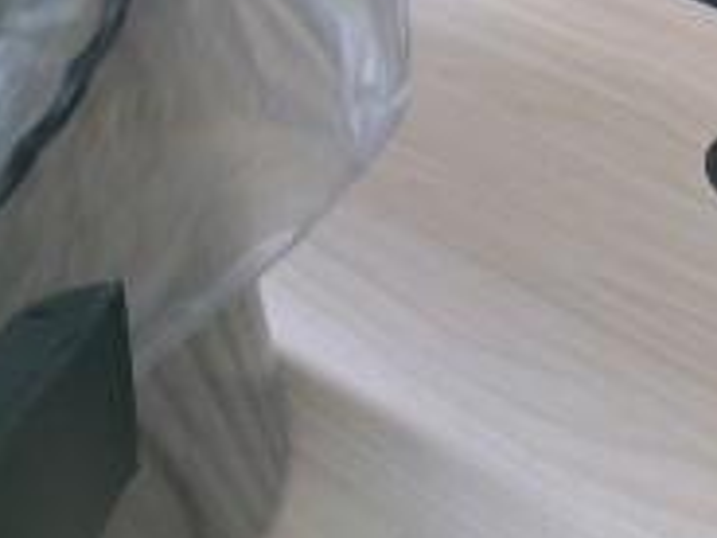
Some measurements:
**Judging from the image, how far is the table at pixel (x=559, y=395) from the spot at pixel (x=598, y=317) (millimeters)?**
approx. 40 mm

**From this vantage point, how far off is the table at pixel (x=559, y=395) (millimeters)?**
approx. 345 mm

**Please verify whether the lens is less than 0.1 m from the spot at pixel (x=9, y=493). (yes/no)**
yes

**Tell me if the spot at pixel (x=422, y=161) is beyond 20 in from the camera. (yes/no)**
no

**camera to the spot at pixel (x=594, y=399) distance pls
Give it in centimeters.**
approx. 34.4 cm

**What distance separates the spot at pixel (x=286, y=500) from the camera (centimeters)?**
approx. 33.3 cm

